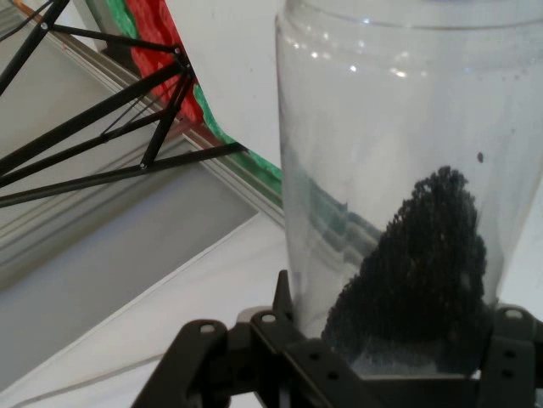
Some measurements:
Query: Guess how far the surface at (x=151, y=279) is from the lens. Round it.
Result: Approx. 89 cm
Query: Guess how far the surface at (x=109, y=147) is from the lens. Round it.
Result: Approx. 114 cm
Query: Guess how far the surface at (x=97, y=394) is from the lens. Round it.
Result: Approx. 74 cm
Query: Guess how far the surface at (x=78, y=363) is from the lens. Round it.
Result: Approx. 79 cm
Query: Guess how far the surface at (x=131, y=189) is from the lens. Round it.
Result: Approx. 108 cm
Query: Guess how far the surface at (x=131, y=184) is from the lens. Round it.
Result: Approx. 108 cm
